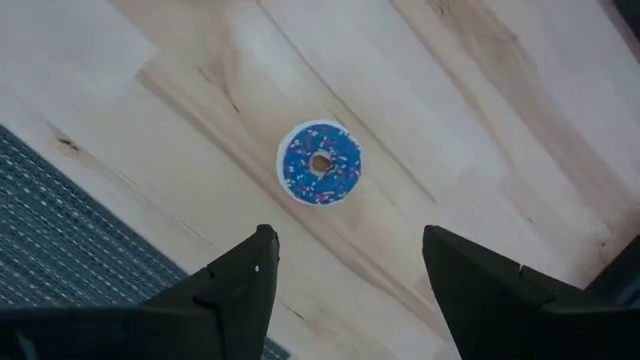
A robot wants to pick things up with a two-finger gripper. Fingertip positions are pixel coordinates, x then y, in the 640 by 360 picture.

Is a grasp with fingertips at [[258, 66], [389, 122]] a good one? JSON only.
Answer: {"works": false, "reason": "misses"}

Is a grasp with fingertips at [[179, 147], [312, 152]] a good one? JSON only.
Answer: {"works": false, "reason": "finger_hits_object"}

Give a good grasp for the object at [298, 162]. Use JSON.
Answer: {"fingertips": [[284, 212], [349, 112]]}

